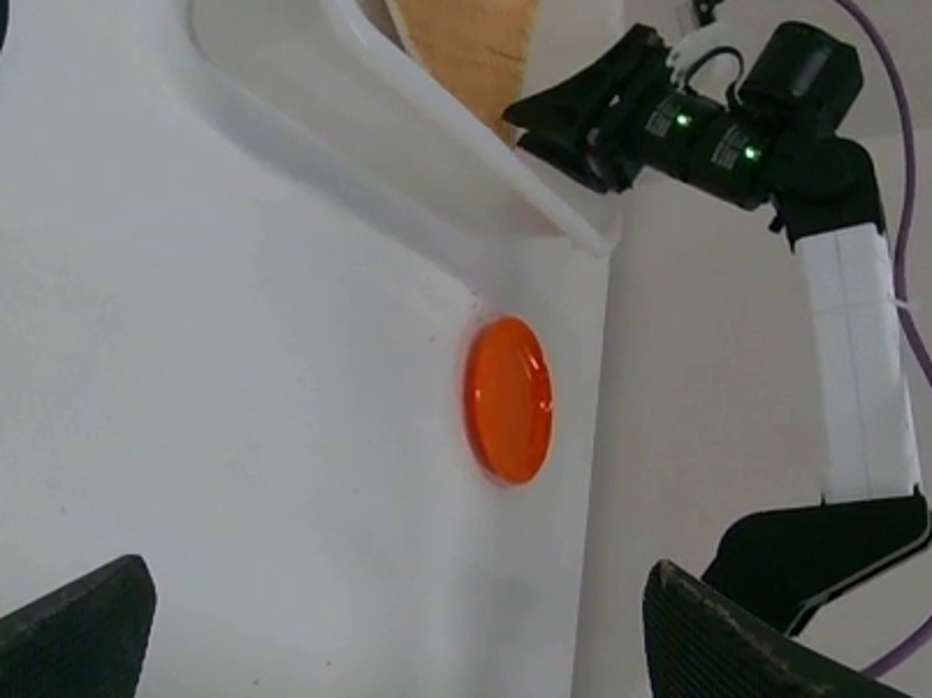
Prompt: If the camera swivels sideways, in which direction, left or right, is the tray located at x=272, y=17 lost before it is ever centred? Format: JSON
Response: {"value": "right"}

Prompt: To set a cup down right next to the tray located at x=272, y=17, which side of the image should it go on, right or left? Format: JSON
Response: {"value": "left"}

